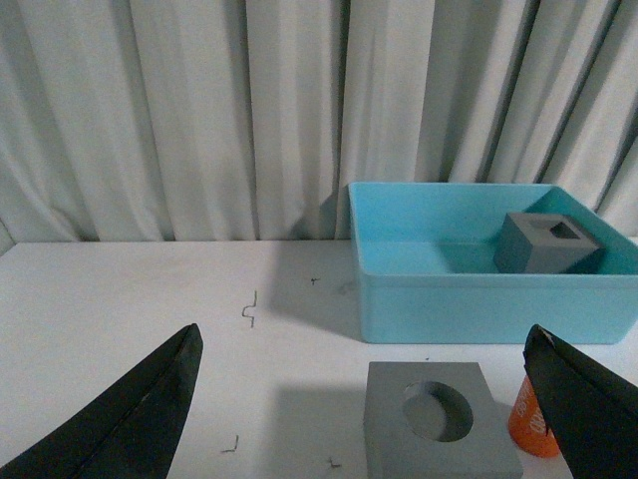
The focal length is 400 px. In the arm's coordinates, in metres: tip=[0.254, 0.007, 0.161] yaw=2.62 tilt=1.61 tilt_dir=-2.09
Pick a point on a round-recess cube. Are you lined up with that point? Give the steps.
Round-recess cube: pixel (437, 419)
Spot straight below the gripper: below the image
Offset right in the image ≈ 0.085 m
Offset up in the image ≈ 0.121 m
Image right, in the arm's axes = (cos(yaw), sin(yaw)) = (cos(2.62), sin(2.62)) = (-0.867, 0.498)
Image up, in the arm's axes = (-sin(yaw), cos(yaw)) = (-0.498, -0.867)
Move = offset right · image right + offset up · image up = 0.085 · (-0.867, 0.498) + 0.121 · (-0.498, -0.867) = (-0.134, -0.063) m
New position = tip + move = (0.254, 0.007) + (-0.134, -0.063) = (0.120, -0.056) m
Length of the move = √((-0.134)² + (-0.063)²) = 0.148 m
Lined up (within 0.02 m)? 0.148 ≥ 0.02, so no
